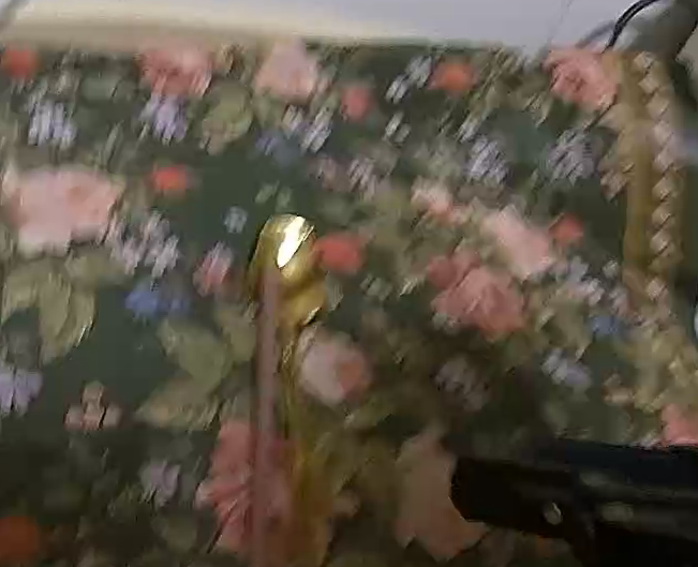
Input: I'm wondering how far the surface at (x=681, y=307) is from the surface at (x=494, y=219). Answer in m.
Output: Looks like 0.163 meters.
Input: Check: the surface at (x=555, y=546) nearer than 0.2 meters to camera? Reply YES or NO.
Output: NO
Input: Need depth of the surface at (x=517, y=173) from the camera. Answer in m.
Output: The camera is 0.423 meters from the surface at (x=517, y=173).
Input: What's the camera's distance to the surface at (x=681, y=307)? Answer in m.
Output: Estimated at 0.438 meters.
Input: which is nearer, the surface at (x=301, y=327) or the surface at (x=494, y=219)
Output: That would be the surface at (x=301, y=327).
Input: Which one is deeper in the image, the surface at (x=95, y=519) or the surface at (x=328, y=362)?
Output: The surface at (x=328, y=362), it's more distant.
